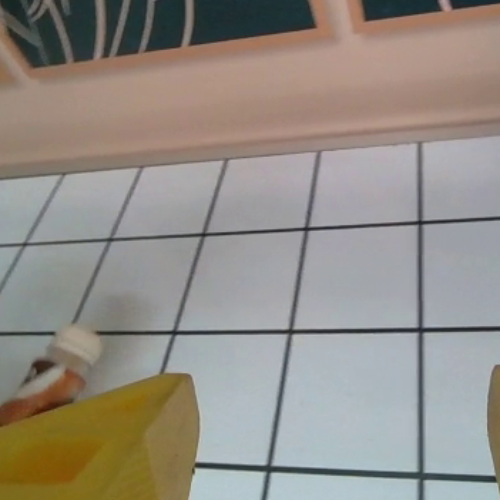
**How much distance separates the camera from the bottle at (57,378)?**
39 centimeters

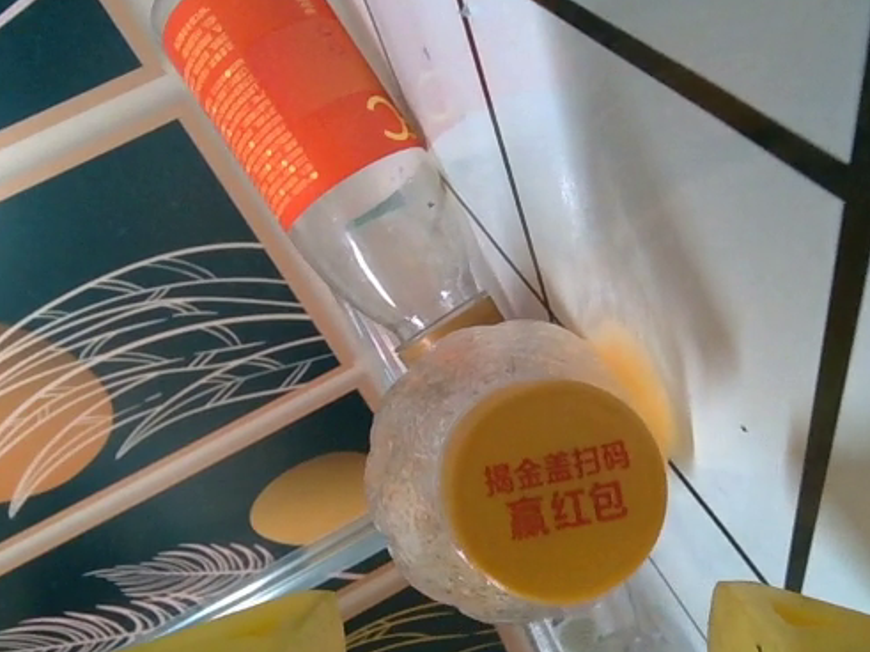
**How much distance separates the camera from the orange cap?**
9 centimeters

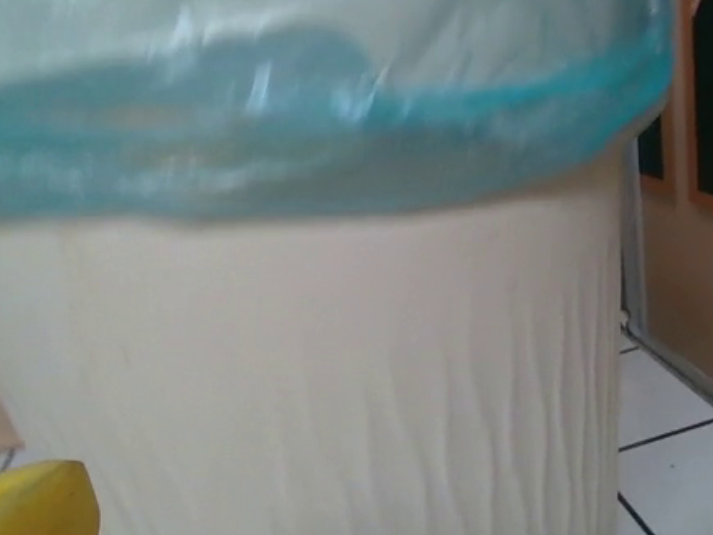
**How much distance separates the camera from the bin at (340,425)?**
16 centimeters

